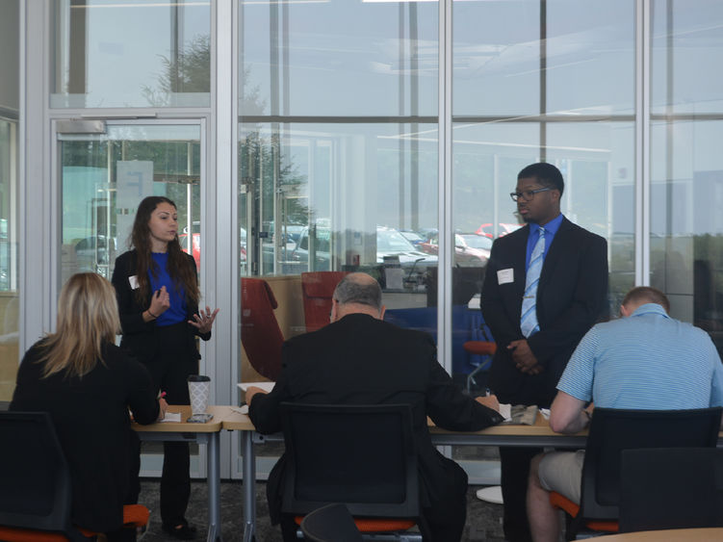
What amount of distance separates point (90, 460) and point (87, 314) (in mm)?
521

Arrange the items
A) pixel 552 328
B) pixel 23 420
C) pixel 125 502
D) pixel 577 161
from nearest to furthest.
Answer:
pixel 23 420 → pixel 125 502 → pixel 552 328 → pixel 577 161

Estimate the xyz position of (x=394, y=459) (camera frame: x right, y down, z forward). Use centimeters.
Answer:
(11, 65, 282)

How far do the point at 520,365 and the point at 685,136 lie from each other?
7.45ft

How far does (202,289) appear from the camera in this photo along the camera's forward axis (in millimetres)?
5516

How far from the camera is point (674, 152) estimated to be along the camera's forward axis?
532cm

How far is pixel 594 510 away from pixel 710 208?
3025 millimetres

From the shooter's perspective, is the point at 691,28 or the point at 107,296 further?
the point at 691,28

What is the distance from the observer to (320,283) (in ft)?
17.9

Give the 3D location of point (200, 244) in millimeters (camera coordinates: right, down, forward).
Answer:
(-1084, -182, 5531)

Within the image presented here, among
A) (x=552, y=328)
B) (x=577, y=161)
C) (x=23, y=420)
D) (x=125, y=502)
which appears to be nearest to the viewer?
(x=23, y=420)

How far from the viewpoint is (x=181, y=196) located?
5520 millimetres

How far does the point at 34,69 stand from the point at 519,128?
3.30m

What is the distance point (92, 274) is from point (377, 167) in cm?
262

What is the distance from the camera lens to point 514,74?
534cm

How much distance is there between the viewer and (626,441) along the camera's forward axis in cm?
282

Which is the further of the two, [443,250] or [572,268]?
[443,250]

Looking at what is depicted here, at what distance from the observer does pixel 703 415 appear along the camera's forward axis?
277 centimetres

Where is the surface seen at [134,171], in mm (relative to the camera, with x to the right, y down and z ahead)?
(-1539, -672, 5555)

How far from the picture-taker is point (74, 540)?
2.82 meters

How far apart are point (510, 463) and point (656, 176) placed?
239cm

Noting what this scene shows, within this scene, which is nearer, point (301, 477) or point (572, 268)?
point (301, 477)

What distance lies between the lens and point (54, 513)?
9.11 feet
